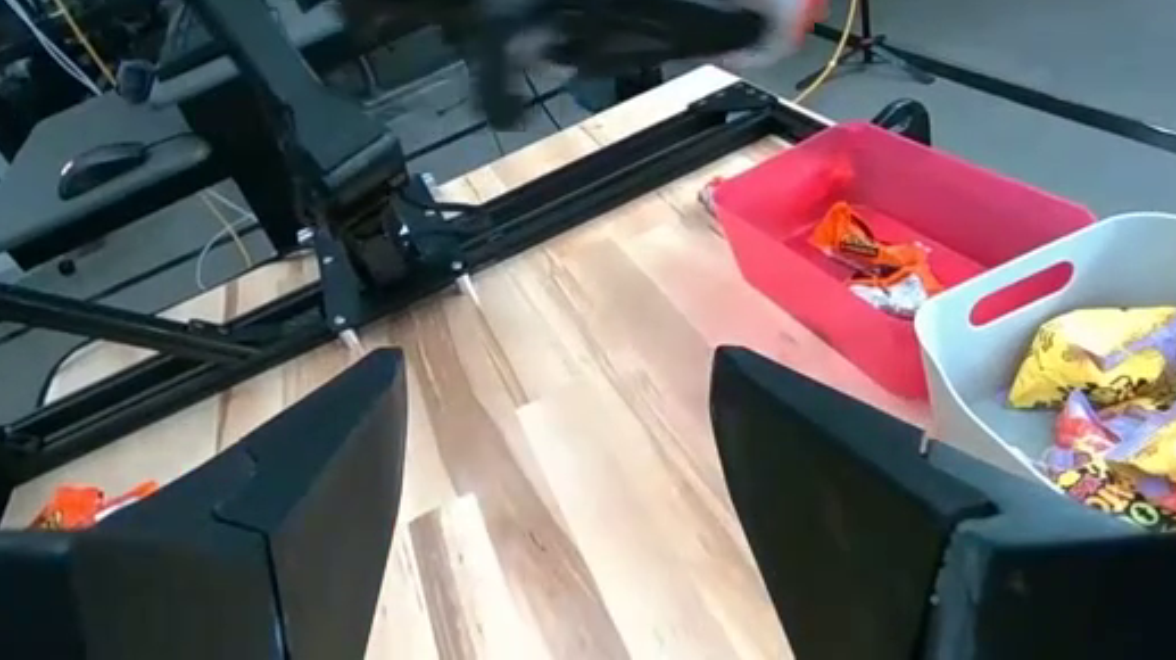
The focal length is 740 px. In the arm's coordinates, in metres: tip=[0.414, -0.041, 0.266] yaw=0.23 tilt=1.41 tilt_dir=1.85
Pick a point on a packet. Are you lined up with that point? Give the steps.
Packet: pixel (1106, 349)
Where the gripper would land, going straight down: below the picture
Gap right in the picture ~ 0.211 m
Gap up in the picture ~ 0.182 m
Picture right, in the arm's axes = (cos(yaw), sin(yaw)) = (cos(0.23), sin(0.23)) = (0.974, 0.228)
Picture up, in the arm's axes = (-sin(yaw), cos(yaw)) = (-0.228, 0.974)
Move = gap right * picture right + gap up * picture up = 0.211 * (0.974, 0.228) + 0.182 * (-0.228, 0.974) = (0.164, 0.225) m
Goal = tip + move = (0.414, -0.041) + (0.164, 0.225) = (0.578, 0.184) m
Distance to move = sqrt(0.164**2 + 0.225**2) = 0.278 m
Lined up (within 0.02 m)? 0.278 >= 0.02, so no
